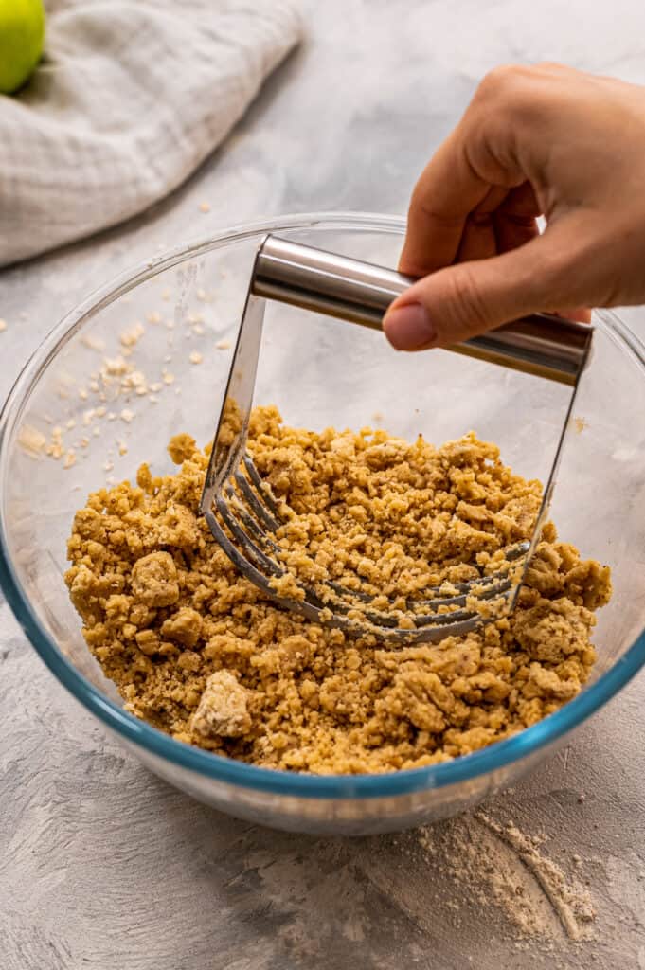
(1) How far should the jaws open to grab the pastry cutter?
[A] 0.101 metres
[B] 0.051 metres
[C] 0.202 metres
Solution: [A] 0.101 metres
(2) So how long's the pastry cutter metal handle?
[A] 0.183 metres
[B] 0.093 metres
[C] 0.706 metres
[D] 0.360 metres
Solution: [B] 0.093 metres
